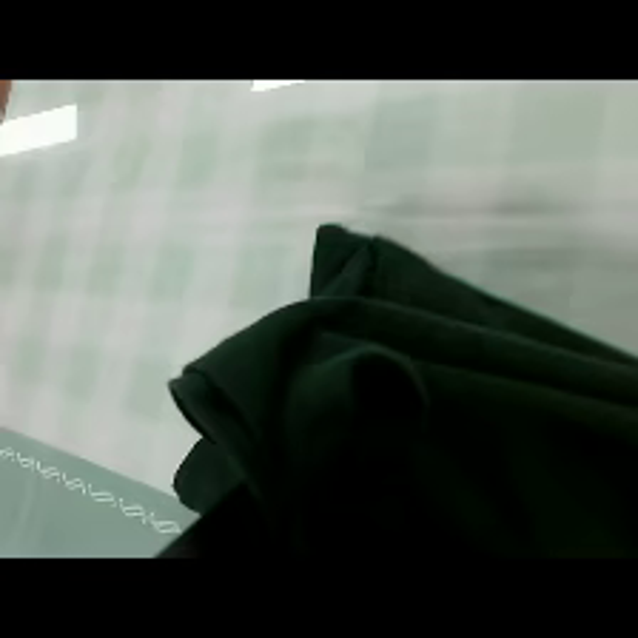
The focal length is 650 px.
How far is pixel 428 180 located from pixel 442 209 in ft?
0.059

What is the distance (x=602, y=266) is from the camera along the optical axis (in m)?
0.249

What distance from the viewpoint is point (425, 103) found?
1.044ft

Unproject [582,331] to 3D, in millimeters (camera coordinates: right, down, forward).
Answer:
(116, -9, 249)

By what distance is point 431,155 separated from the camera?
31.1cm

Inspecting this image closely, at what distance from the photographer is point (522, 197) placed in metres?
0.276

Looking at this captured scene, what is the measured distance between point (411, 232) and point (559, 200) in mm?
68

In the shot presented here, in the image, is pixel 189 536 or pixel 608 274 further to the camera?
pixel 608 274

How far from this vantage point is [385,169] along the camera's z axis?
0.328 metres

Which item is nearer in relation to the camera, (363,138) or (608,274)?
(608,274)

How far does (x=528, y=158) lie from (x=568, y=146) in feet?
0.052

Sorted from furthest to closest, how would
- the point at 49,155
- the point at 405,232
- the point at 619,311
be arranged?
1. the point at 49,155
2. the point at 405,232
3. the point at 619,311

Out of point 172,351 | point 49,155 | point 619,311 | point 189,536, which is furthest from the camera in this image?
point 49,155

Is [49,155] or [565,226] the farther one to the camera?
[49,155]

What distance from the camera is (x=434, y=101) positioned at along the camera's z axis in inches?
12.40

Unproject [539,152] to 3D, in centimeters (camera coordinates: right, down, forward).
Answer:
(11.0, -8.5, 27.4)

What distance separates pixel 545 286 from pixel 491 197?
49mm

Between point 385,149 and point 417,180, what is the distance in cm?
2.9

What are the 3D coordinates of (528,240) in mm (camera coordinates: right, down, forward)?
(104, -47, 270)

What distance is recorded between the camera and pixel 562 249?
260 millimetres

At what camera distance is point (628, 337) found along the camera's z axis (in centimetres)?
23.8

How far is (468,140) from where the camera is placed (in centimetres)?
29.9
